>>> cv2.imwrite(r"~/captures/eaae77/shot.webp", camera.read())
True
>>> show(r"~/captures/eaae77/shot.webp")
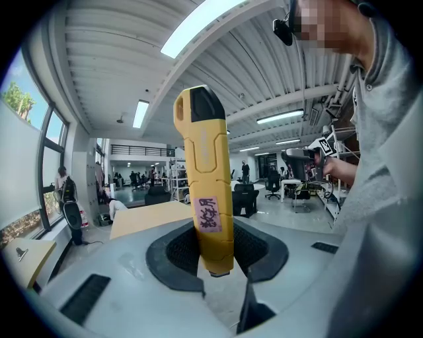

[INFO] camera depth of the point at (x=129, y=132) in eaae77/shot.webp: 2.9 m
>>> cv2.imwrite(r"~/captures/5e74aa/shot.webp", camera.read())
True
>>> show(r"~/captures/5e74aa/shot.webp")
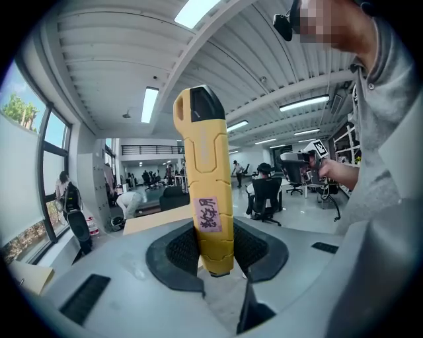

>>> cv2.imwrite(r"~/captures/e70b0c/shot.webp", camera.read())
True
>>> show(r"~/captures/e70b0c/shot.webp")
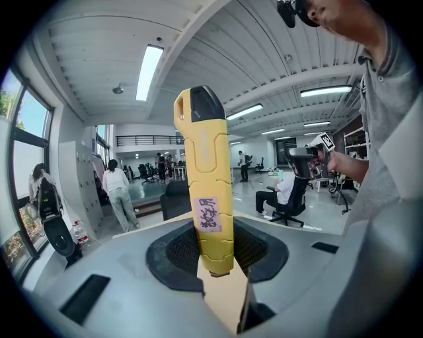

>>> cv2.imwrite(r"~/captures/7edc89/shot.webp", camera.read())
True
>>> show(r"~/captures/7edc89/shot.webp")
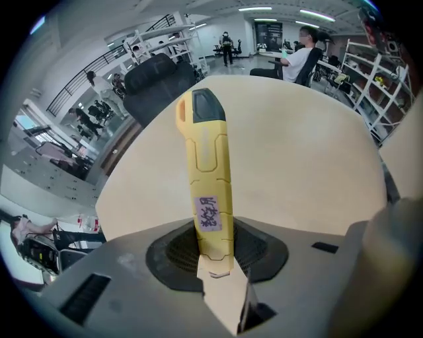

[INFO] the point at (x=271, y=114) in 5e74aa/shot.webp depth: 2.9 m
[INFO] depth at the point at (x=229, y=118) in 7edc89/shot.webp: 0.3 m
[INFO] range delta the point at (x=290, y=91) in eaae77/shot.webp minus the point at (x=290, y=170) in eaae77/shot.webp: 1.2 m
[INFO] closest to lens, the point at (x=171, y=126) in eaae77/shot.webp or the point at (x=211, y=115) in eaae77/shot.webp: the point at (x=211, y=115) in eaae77/shot.webp
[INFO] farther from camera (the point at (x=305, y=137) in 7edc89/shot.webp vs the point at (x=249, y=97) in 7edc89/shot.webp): the point at (x=249, y=97) in 7edc89/shot.webp
